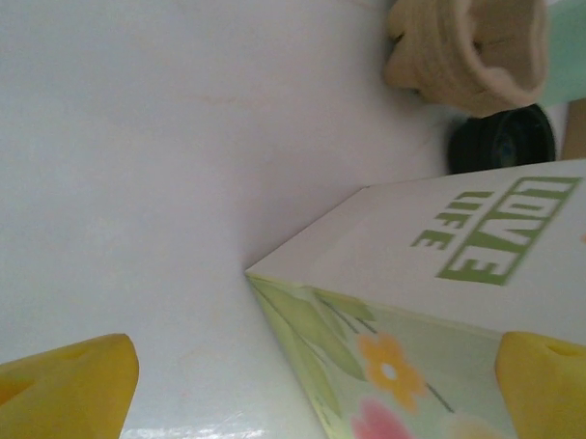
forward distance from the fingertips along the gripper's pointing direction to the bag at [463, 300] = 0.9 in
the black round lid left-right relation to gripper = Right
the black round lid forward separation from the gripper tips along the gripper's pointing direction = 9.5 in
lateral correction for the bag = Right by 1.8 in
